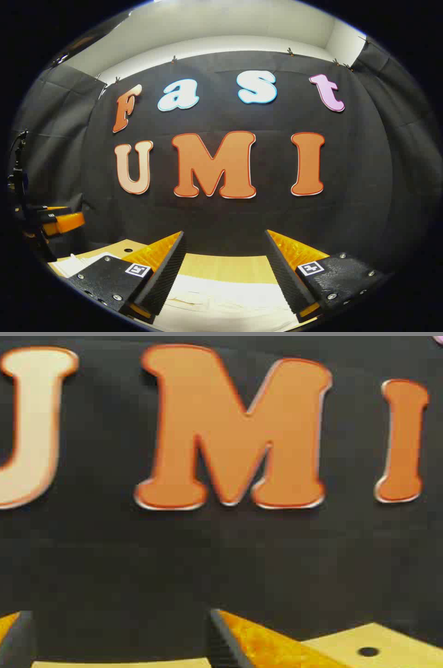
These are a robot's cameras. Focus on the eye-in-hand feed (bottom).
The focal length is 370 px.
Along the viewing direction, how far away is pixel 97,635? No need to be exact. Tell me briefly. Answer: It's about 63 cm away.
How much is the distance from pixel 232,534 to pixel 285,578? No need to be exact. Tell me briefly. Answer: Best guess: 17 cm.
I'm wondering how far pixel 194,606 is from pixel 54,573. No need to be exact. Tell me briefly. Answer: Best guess: 28 cm.
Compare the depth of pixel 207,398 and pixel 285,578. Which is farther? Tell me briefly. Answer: I think pixel 285,578.
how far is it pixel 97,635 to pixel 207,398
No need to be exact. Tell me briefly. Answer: Looks like 55 cm.
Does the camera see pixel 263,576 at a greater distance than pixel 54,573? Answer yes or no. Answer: Yes
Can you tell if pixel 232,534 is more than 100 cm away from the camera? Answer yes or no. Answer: No
